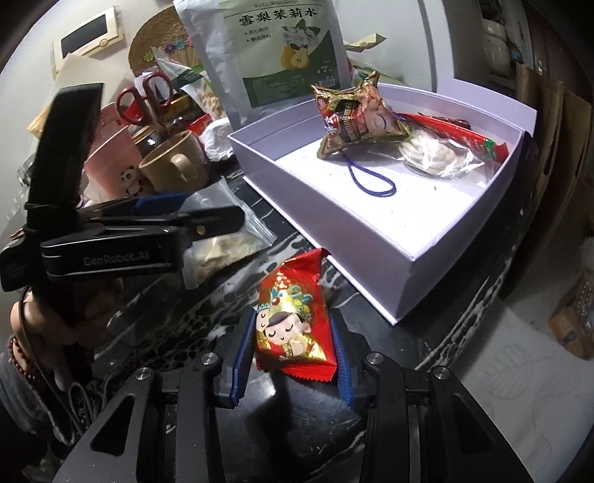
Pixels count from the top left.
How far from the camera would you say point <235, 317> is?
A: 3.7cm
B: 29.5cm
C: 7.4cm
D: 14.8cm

D

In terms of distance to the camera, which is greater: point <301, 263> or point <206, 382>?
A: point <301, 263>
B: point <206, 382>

A

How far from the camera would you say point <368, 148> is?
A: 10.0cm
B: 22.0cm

B

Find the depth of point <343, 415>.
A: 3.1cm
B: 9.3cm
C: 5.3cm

B

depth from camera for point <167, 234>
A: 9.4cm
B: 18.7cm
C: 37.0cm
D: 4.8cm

A

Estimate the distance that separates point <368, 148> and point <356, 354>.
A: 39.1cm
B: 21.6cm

B

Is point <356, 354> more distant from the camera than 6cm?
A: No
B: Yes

B

